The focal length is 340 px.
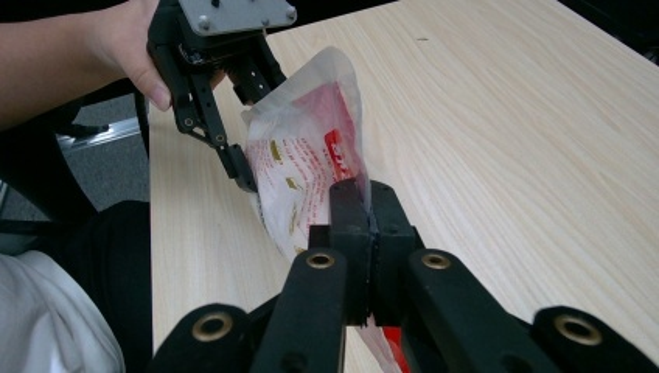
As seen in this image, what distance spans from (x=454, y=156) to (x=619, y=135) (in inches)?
6.67

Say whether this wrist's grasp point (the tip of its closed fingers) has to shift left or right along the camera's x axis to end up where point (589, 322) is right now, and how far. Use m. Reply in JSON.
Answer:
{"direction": "right", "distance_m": 0.034}

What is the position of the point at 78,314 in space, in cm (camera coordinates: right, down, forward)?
(-24.9, 12.8, 33.3)

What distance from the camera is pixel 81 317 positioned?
1.092 feet

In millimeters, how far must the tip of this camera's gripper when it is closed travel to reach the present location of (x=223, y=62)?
176

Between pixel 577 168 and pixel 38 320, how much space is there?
1.687ft

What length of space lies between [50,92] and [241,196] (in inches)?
7.61

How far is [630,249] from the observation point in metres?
0.28

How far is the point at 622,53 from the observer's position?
1.353 feet

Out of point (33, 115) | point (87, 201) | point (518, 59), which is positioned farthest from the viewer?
point (87, 201)

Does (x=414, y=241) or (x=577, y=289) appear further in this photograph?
(x=577, y=289)

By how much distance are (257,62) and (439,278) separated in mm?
229

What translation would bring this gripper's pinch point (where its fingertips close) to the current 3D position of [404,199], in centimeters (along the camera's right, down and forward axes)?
(6.4, 0.7, 21.2)

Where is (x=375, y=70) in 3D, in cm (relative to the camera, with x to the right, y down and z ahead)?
(6.0, -14.9, 43.6)

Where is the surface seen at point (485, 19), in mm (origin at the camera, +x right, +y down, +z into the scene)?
(223, -238, 479)

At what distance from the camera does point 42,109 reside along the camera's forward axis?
32.4cm

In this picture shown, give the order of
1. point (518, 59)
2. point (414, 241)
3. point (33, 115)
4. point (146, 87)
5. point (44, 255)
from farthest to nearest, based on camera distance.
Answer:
point (518, 59) > point (44, 255) > point (33, 115) > point (146, 87) > point (414, 241)

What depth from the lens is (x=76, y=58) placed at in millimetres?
276

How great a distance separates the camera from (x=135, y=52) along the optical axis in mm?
227

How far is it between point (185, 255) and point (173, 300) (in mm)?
41

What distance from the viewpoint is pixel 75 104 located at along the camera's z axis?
0.38m

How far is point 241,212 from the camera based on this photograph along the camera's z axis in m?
0.33

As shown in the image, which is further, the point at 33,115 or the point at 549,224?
the point at 33,115

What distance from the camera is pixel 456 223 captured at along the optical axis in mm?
306

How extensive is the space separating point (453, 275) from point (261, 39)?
0.23 metres

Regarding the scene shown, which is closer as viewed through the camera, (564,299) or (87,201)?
(564,299)

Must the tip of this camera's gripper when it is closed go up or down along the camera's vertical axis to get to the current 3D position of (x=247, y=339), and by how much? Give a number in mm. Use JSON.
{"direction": "down", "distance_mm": 19}
